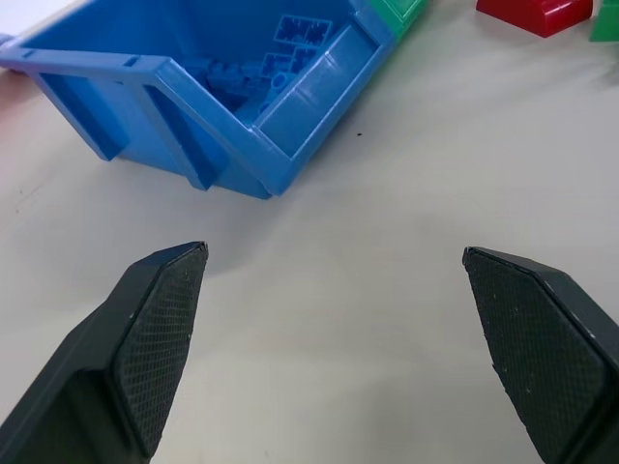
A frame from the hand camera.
Input: More than 60 centimeters between the camera and the point at column 46, row 33?
Output: No
Input: Let me know the depth of the point at column 52, row 30. Round it.
Output: ~24 centimeters
Input: Compute the depth of the point at column 489, row 39 in camera coordinates. Round it.
Output: ~24 centimeters
Input: Which has the lower depth value, the point at column 350, row 406 or the point at column 318, row 136?
Output: The point at column 350, row 406
Input: Along the viewing direction, how far away is the point at column 592, row 305? Round it.
Output: ~7 centimeters
Input: What distance separates the point at column 519, row 315 from the camera? Round it.
Output: ~8 centimeters
